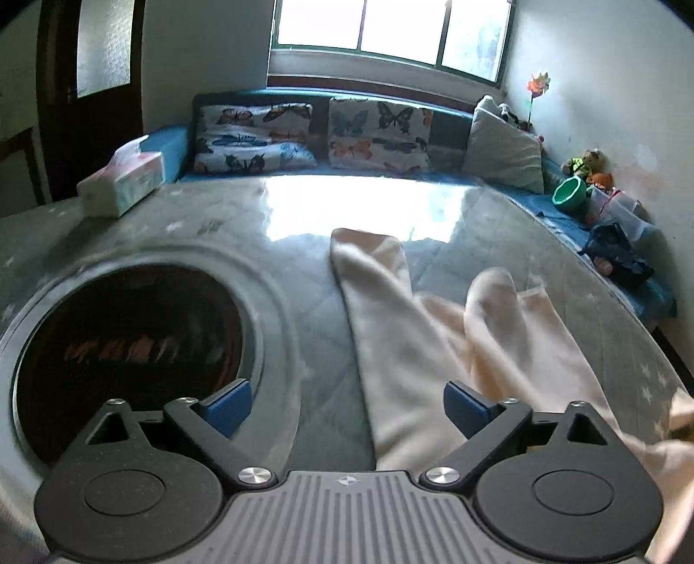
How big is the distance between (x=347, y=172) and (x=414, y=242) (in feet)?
4.248

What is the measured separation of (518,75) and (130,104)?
3035 millimetres

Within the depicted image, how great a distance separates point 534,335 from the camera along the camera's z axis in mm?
255

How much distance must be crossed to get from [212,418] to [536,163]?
2342mm

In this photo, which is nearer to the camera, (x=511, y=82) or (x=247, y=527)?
(x=247, y=527)

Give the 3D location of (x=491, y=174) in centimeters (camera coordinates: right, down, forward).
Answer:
(90.9, -83.1, 179.7)

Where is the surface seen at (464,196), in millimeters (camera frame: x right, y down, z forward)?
(205, -193, 525)

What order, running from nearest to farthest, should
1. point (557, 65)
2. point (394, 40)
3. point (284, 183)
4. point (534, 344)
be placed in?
1. point (534, 344)
2. point (284, 183)
3. point (557, 65)
4. point (394, 40)

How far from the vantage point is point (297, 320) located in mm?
253

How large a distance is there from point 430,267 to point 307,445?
0.750 feet

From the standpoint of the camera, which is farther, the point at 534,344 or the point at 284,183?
the point at 284,183

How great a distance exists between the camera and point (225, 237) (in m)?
0.330

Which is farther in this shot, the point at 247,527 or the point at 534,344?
the point at 534,344

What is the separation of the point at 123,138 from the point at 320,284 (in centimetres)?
218.3

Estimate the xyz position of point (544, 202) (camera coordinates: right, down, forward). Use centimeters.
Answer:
(118.0, -61.8, 161.8)

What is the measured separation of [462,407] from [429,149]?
6.446ft

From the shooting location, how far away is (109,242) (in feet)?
0.996

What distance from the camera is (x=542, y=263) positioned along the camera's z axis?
38.2 cm

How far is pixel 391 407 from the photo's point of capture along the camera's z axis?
0.196 metres

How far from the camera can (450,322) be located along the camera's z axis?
0.259 meters

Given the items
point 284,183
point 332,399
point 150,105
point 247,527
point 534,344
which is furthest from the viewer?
point 150,105

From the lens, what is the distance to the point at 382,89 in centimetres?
190.0

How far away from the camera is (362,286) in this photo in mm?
283
